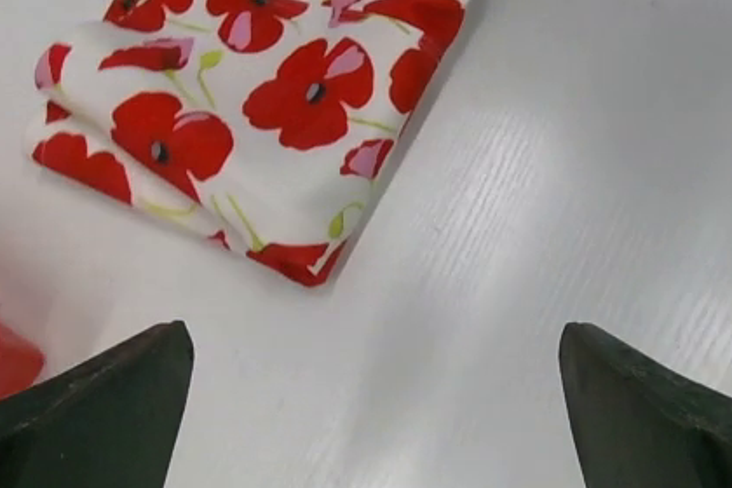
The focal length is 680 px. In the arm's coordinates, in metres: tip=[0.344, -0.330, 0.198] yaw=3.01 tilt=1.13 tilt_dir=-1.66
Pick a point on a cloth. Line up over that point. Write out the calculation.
Cloth: at (250, 77)
Going straight down, the gripper lands at: (421, 383)
Error right in the image ≈ -0.089 m
Error up in the image ≈ 0.159 m
Image right, in the arm's axes = (cos(yaw), sin(yaw)) = (cos(3.01), sin(3.01)) = (-0.991, 0.131)
Image up, in the arm's axes = (-sin(yaw), cos(yaw)) = (-0.131, -0.991)
Move = error right × image right + error up × image up = -0.089 × (-0.991, 0.131) + 0.159 × (-0.131, -0.991) = (0.067, -0.169) m
New position = tip + move = (0.344, -0.330) + (0.067, -0.169) = (0.411, -0.499) m
Distance to move = √(0.067² + (-0.169)²) = 0.182 m
Already lined up (within 0.02 m)? 0.182 ≥ 0.02, so no
